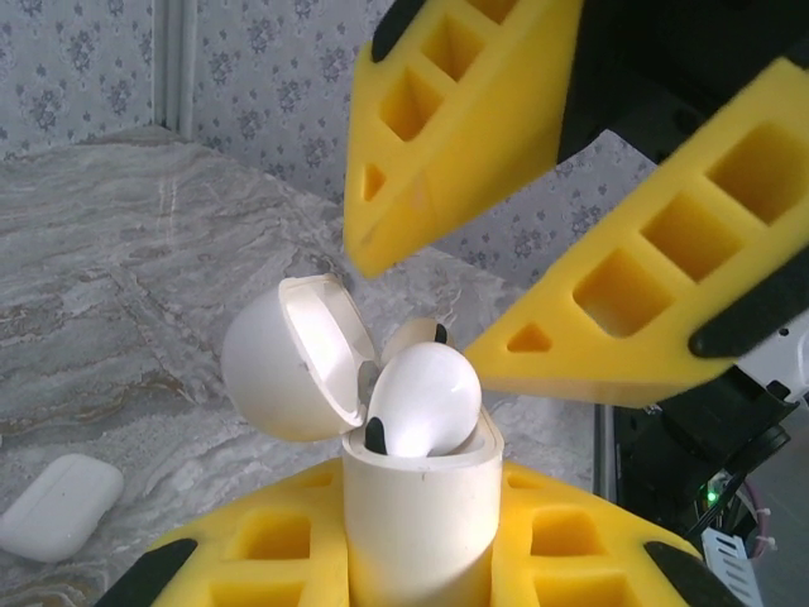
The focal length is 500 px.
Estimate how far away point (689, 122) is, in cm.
10.9
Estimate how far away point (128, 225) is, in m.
0.526
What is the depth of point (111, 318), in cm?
41.8
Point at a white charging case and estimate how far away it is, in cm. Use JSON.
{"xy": [417, 519], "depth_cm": 5.7}
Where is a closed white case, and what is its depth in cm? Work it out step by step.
Location: (57, 506)
Opposite edges: (32, 483), (89, 537)
Apparent size = sqrt((89 - 32)**2 + (537 - 483)**2) = 79 px
Real size ~ 4.5 cm
Depth = focal length * real size / apparent size = 500 * 4.5 / 79 = 28.5 cm
